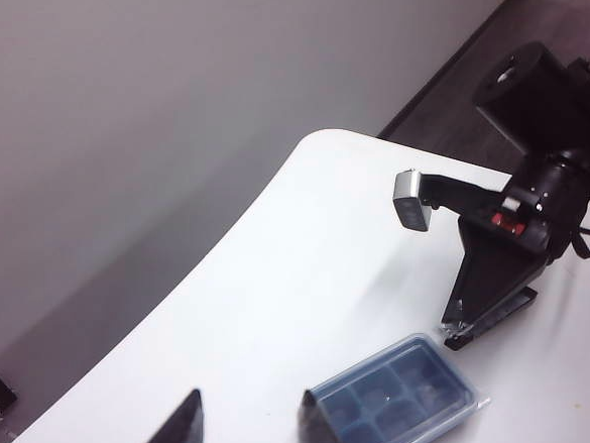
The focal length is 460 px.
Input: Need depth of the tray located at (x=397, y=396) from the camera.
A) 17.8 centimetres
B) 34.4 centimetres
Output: B
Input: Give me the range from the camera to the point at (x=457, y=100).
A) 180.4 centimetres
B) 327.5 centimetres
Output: A
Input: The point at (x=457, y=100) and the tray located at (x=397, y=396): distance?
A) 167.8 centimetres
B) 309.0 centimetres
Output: A
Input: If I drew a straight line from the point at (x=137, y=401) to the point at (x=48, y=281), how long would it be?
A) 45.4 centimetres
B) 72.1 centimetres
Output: A
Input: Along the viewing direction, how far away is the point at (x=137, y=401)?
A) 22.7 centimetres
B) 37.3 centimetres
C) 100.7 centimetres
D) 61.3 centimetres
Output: B
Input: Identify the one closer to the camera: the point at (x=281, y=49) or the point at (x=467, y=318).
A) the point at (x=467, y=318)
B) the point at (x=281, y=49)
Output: A
